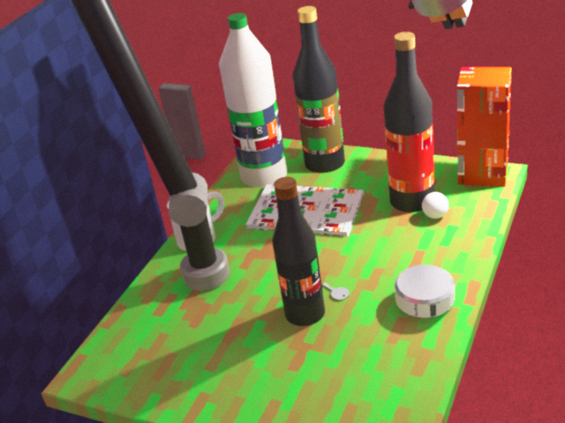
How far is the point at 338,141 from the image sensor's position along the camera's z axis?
1488mm

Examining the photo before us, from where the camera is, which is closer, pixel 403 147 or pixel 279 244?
pixel 279 244

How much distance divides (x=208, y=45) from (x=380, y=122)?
1.218 m

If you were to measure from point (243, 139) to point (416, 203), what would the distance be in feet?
1.058

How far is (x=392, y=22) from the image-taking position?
4.032 metres

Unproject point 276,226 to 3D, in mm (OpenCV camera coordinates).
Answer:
(-8, 21, 1118)

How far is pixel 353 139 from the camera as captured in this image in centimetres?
318.7

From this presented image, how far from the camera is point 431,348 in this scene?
112.4cm

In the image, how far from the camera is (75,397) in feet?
3.728

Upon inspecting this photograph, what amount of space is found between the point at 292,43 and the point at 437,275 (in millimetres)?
2941

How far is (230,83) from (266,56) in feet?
0.243

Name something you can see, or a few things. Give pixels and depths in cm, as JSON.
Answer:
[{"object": "bottle", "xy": [408, 131], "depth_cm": 128.9}, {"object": "book", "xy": [316, 208], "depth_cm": 140.9}]

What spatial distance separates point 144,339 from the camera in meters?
1.212

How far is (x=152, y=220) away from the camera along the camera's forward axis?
6.214 ft

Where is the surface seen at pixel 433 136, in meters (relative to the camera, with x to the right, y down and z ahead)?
(0.576, -0.287, 3.131)

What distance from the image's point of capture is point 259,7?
4.415 m

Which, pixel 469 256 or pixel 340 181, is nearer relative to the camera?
pixel 469 256

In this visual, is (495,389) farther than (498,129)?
Yes
